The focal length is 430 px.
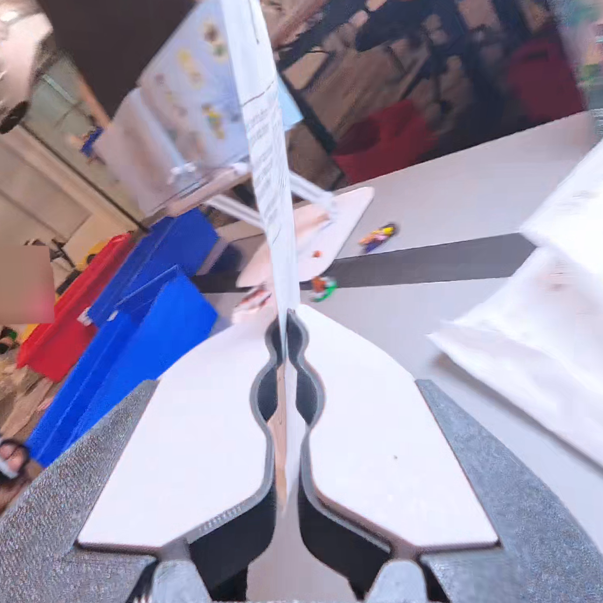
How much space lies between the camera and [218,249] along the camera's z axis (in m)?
0.939

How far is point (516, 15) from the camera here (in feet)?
5.599

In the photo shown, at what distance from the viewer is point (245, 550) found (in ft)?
0.227

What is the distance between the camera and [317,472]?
72 mm

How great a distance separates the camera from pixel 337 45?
4739 millimetres

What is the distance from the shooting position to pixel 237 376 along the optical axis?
9.5 centimetres

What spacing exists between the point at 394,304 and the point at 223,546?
1.186 feet

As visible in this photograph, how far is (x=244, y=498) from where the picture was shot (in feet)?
0.221

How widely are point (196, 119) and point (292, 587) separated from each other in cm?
45.3

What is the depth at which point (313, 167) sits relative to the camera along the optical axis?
132.86 inches

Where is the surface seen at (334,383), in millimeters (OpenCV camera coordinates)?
(7, 18, 94)

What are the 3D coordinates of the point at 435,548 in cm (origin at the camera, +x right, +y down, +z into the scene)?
(2.0, 3.6, 6.1)

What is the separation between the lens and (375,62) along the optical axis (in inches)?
160.27

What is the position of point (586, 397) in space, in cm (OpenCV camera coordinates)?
(14.4, 4.9, 22.1)
